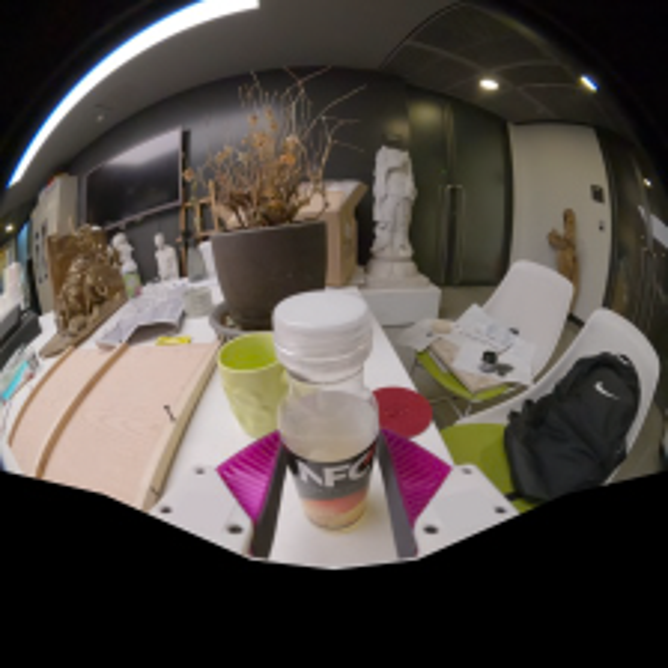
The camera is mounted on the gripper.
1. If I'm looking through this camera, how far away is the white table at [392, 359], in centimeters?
41.3 centimeters
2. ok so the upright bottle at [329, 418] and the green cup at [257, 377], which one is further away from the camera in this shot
The green cup
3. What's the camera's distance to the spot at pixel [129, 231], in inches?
77.4 inches
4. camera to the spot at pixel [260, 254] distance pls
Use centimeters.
38.8 centimeters
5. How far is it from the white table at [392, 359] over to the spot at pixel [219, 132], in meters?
2.720 meters
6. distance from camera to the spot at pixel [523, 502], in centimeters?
36.5 centimeters
